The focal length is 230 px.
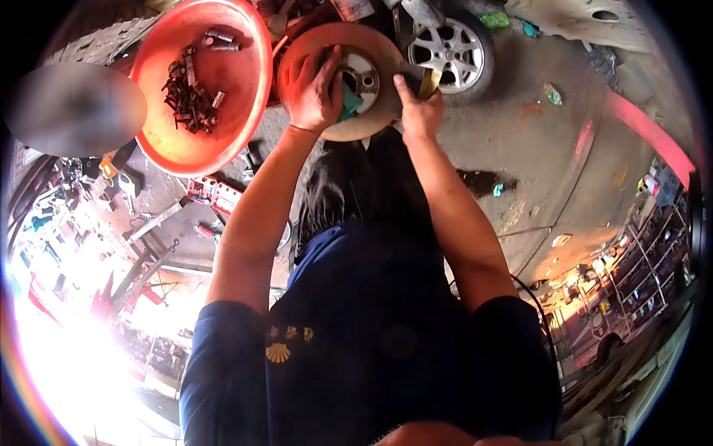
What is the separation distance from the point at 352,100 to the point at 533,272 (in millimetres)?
3273

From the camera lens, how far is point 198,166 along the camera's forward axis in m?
0.355

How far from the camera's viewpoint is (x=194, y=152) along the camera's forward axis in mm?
393

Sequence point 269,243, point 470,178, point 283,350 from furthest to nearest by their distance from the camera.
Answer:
point 470,178 → point 269,243 → point 283,350

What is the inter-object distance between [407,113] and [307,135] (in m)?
0.184

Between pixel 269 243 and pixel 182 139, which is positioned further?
pixel 182 139

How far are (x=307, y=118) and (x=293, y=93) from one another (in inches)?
1.99

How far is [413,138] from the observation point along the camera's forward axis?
379mm

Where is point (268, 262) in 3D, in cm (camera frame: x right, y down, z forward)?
(-13.9, 6.3, 34.3)

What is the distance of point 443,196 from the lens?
0.364 metres

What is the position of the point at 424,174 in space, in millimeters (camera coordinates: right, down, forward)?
(122, -86, 387)

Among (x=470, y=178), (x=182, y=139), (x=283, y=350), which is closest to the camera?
(x=283, y=350)

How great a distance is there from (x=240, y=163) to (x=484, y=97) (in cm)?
151.2

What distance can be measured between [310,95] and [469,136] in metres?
1.200

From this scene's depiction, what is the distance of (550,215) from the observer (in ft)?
5.449

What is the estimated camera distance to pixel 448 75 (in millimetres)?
855

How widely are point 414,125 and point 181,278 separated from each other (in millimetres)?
3441

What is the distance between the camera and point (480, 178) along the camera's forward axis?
4.684ft

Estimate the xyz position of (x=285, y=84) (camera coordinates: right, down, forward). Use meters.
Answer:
(-0.123, -0.243, 0.333)

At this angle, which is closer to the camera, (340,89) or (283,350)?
(283,350)

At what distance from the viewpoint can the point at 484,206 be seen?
1614 mm

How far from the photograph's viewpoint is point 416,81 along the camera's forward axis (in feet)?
1.185
